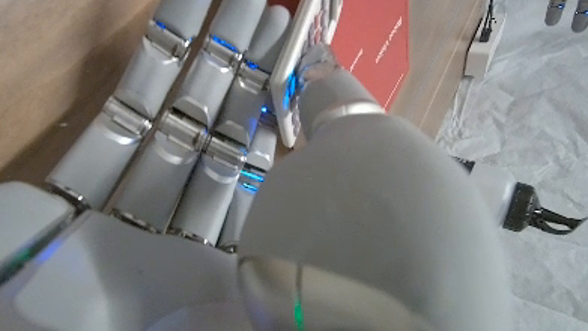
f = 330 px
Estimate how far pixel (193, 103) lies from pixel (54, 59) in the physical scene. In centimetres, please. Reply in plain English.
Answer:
Straight-line distance, pixel (54, 59) to pixel (193, 103): 5.7 centimetres.
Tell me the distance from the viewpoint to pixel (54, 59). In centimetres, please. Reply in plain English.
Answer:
The camera is separated from pixel (54, 59) by 10.7 centimetres.
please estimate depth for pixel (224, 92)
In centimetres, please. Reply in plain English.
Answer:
Pixel (224, 92) sits 11.3 centimetres from the camera.
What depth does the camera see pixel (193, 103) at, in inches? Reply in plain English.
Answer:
The distance between the lens and pixel (193, 103) is 4.1 inches.
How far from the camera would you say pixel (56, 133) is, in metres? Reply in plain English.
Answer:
Pixel (56, 133) appears at a camera distance of 0.115 metres.
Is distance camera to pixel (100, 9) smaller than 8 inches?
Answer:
yes
